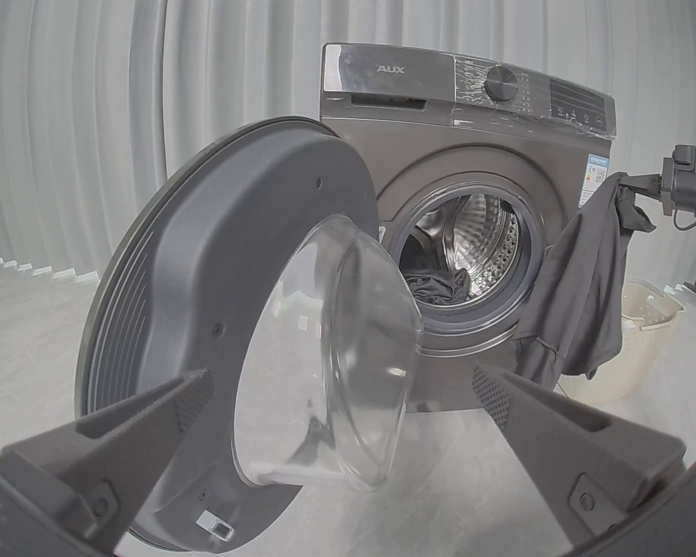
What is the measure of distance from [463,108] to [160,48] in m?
1.06

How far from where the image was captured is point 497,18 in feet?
2.05

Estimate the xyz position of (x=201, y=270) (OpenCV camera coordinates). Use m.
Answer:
(-0.068, -0.002, 0.117)

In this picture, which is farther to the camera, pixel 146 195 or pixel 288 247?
pixel 146 195

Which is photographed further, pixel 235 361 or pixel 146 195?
pixel 146 195

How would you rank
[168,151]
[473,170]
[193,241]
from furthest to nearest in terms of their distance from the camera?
[168,151], [473,170], [193,241]

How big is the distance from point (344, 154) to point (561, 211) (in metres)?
0.49

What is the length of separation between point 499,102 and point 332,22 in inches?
27.49

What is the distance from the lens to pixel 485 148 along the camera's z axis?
0.42 meters

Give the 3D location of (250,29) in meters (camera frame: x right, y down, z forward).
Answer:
(-0.329, -0.826, 0.657)

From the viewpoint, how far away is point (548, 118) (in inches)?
14.40

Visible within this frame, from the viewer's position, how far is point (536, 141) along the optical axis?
1.296ft

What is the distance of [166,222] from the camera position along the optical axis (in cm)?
11.3

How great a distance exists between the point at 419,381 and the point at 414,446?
175mm

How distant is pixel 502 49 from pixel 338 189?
3.515 feet

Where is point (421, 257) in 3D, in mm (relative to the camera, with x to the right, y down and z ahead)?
(220, -60, 814)

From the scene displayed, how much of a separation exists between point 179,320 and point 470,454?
2.550ft

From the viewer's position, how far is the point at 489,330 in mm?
600

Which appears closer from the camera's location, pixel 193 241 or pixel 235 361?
pixel 193 241

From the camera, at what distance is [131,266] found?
0.344 feet

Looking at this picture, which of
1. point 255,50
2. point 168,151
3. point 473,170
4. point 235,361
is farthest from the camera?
point 168,151

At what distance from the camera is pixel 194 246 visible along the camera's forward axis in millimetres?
116

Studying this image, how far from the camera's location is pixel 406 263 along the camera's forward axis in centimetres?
81.2
